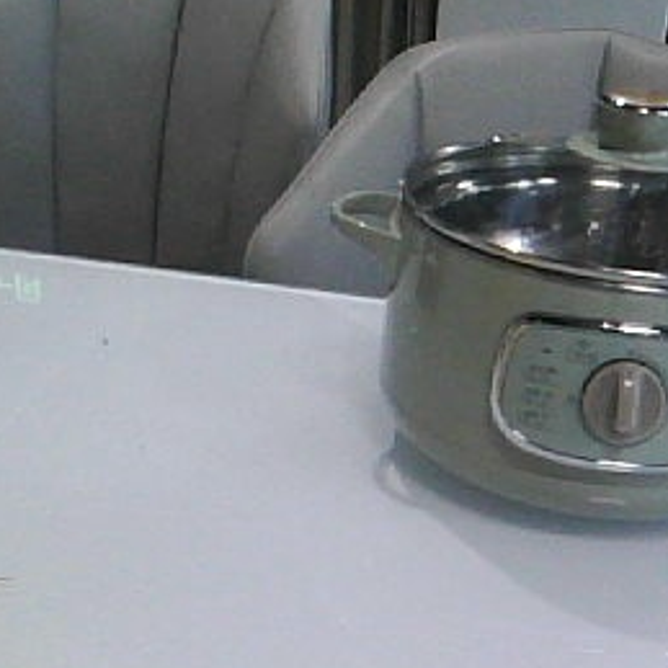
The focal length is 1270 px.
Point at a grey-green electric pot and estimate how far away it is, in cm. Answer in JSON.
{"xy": [609, 328], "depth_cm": 57.6}
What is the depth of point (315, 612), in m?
0.56
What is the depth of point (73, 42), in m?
1.48
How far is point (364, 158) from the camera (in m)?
0.99
